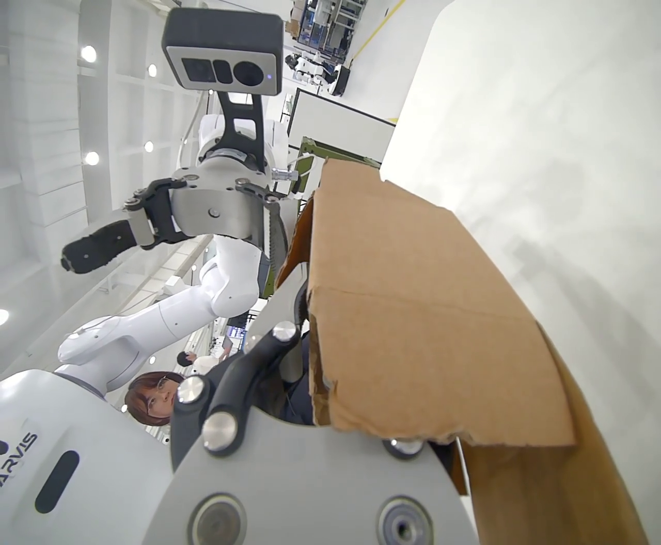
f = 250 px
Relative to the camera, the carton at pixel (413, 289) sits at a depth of 0.08 m.
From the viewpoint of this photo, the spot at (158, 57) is 4.51 m away.
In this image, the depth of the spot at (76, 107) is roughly 3.52 m.
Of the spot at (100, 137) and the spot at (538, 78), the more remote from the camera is the spot at (100, 137).
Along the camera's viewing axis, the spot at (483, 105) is 0.27 m out.
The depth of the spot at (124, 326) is 0.44 m.
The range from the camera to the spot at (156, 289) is 5.38 m.
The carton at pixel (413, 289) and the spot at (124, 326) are 0.55 m apart.
